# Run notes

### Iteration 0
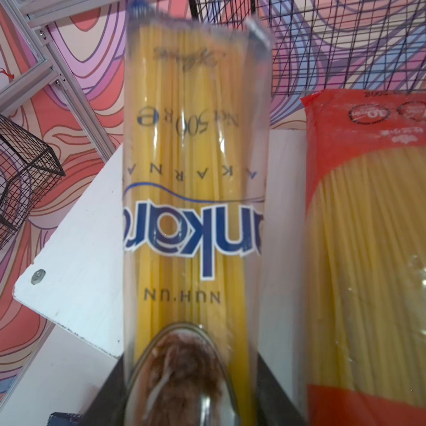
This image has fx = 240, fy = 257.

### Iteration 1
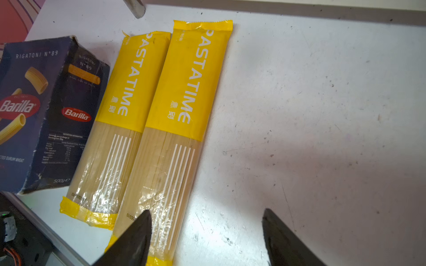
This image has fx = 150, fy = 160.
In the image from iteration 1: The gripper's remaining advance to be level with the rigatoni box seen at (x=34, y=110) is 12.7 cm.
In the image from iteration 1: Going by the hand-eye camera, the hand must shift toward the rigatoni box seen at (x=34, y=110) up.
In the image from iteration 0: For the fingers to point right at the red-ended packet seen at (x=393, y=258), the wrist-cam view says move up.
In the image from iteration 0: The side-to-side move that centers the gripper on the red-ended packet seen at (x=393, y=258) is 8.8 cm to the right.
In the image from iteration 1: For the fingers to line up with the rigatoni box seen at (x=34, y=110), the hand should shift 22.0 cm to the left.
